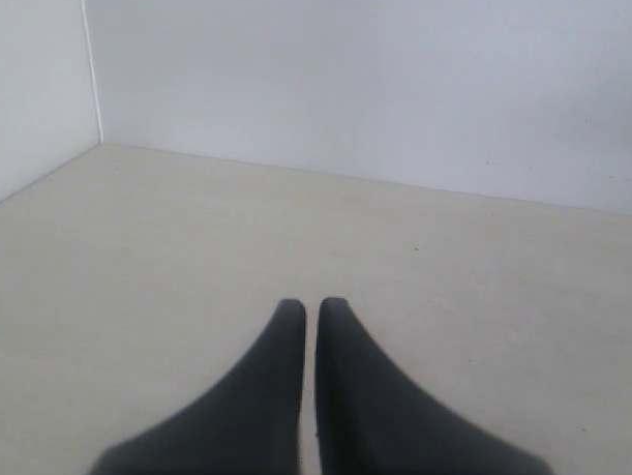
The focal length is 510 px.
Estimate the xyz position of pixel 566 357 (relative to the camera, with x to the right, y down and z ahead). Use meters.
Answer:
(0.196, 0.094, 0.406)

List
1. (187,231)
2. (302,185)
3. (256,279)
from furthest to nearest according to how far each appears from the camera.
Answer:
1. (302,185)
2. (187,231)
3. (256,279)

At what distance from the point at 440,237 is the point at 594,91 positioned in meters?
0.238

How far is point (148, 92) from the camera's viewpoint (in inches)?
27.20

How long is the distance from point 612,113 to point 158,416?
56.0cm

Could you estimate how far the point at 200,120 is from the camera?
0.695 m

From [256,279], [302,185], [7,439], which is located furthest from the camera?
[302,185]

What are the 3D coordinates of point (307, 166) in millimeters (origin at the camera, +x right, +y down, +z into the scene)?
(-11, -98, 695)

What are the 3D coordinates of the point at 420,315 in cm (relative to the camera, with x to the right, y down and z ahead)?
(9.0, 6.7, 44.3)

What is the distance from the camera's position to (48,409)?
0.344m

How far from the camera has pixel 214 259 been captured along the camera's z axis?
50.4 cm

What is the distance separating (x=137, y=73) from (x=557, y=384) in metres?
0.607

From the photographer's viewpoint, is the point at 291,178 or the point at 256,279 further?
the point at 291,178

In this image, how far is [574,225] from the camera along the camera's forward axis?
59.7 centimetres

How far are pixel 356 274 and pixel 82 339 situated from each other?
0.241 m

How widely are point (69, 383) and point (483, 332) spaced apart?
1.042 feet

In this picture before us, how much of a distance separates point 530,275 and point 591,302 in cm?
5.7

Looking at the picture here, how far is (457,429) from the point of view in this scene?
62 mm

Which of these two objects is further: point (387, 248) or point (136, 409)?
point (387, 248)

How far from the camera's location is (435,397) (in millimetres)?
365

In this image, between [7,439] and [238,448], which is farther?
[7,439]

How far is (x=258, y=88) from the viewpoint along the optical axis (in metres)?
0.650

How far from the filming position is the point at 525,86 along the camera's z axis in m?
0.577
